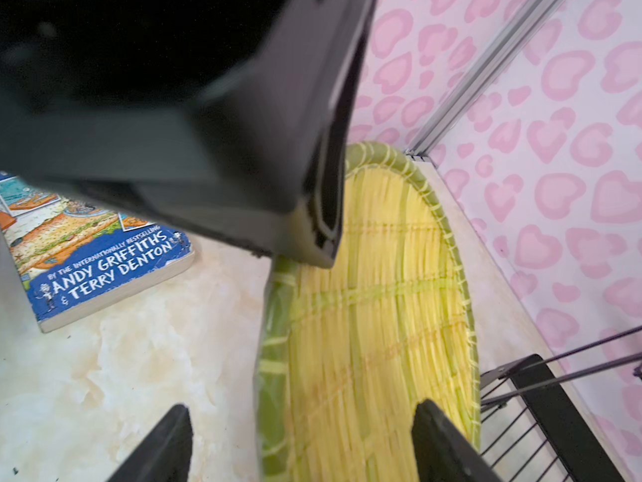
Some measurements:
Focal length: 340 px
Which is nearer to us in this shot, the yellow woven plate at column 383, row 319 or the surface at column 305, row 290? the surface at column 305, row 290
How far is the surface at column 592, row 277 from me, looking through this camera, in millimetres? approx. 543 mm
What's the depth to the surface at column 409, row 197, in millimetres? approx. 171 mm
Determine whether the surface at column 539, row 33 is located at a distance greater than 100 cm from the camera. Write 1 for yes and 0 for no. 0
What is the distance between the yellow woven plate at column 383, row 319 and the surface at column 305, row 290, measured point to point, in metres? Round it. approx. 0.06 m
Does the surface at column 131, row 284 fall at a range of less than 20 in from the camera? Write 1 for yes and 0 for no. 1
